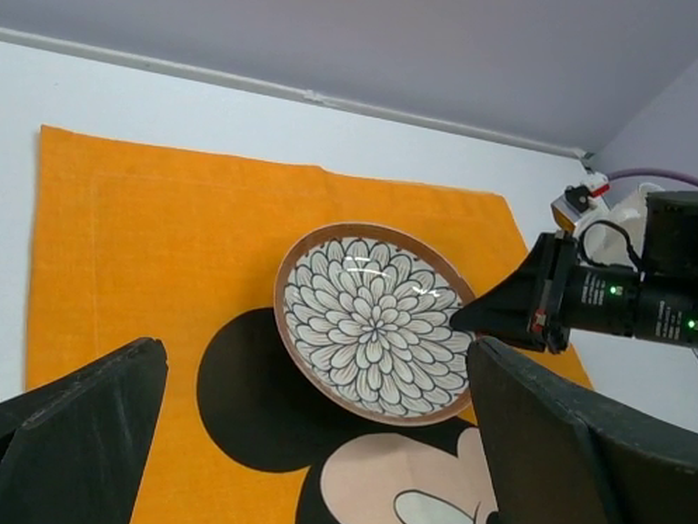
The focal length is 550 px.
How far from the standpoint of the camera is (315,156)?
25.59 inches

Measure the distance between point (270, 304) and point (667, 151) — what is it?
2.385ft

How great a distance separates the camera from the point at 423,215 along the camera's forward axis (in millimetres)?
670

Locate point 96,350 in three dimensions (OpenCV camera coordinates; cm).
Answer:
(-19.1, 6.7, 40.6)

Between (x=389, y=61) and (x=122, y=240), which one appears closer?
(x=122, y=240)

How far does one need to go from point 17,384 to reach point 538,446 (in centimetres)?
38.2

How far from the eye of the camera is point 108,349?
41.1cm

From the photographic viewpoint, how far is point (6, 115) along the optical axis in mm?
498

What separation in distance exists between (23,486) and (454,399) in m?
0.432

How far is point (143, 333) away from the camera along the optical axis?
1.411ft

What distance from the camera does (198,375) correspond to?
0.430m

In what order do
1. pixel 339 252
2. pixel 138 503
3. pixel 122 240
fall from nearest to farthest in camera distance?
pixel 138 503
pixel 122 240
pixel 339 252

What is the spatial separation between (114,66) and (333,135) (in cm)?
26.0

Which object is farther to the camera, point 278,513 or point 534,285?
point 534,285

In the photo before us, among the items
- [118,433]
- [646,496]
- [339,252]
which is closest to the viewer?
[646,496]

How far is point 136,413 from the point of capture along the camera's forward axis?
0.127 meters

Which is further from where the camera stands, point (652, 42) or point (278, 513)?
point (652, 42)

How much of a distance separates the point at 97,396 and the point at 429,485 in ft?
1.342

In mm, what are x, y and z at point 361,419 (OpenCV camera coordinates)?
(11, 136, 471)

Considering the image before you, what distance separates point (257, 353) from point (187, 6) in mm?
397

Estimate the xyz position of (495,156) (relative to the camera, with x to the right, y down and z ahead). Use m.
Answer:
(0.218, -0.157, 0.832)

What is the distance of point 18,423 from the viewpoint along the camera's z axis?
85mm

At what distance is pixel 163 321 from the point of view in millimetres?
444
